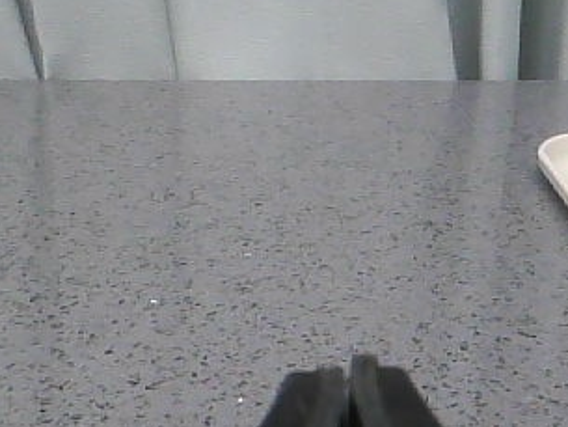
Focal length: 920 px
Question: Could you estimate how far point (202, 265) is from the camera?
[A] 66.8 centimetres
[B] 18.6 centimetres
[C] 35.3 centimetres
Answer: [C] 35.3 centimetres

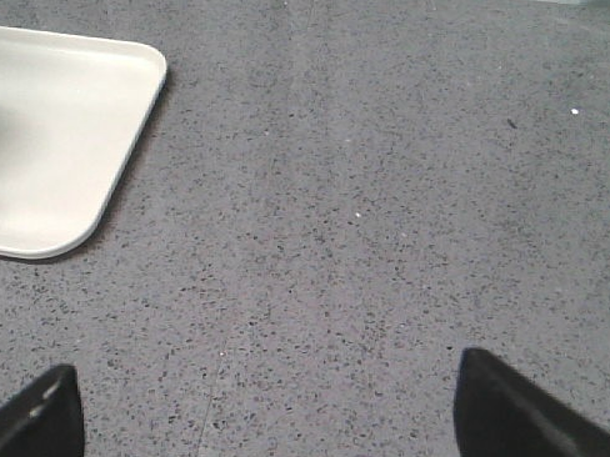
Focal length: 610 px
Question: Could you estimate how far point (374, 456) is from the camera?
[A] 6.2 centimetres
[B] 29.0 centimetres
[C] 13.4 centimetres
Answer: [B] 29.0 centimetres

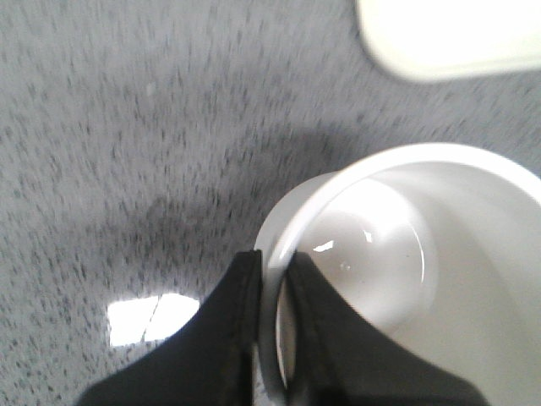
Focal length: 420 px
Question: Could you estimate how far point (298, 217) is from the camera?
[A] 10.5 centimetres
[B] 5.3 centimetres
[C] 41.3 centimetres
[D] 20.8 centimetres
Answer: [A] 10.5 centimetres

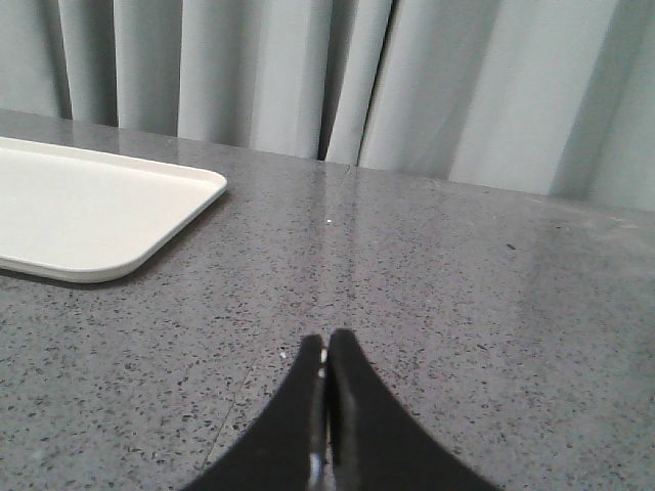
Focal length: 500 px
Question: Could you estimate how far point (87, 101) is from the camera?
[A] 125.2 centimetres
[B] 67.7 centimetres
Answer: [B] 67.7 centimetres

